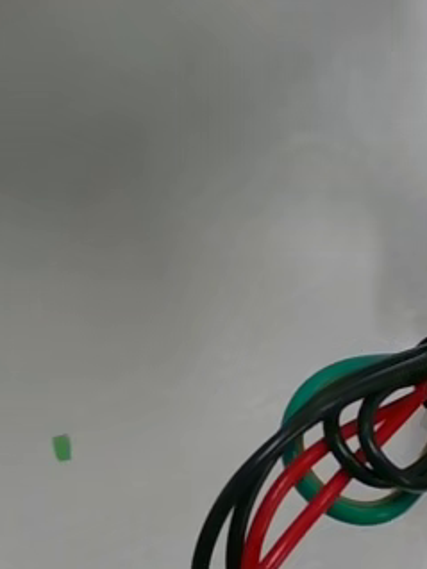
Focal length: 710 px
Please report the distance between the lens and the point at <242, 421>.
21.7 centimetres
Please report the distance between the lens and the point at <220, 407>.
21.8 centimetres
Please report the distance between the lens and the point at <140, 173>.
22.4 centimetres
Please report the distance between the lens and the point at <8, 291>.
22.1 centimetres
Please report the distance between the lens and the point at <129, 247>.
22.2 centimetres
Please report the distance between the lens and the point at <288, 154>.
22.4 centimetres
